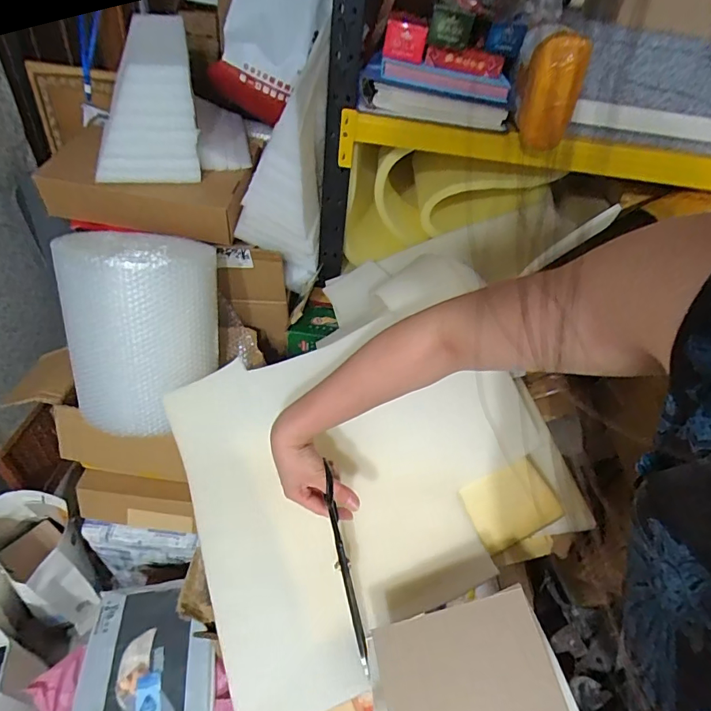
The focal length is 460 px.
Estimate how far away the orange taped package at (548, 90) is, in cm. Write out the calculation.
Edges: (564, 28), (528, 151)
Real span: about 19.2 cm
Span in pixels = sqrt((564 - 528)^2 + (151 - 28)^2) = 128 px
Distance = focal length * real span / span in pixels = 460 * 19.2 / 128 = 69.0 cm
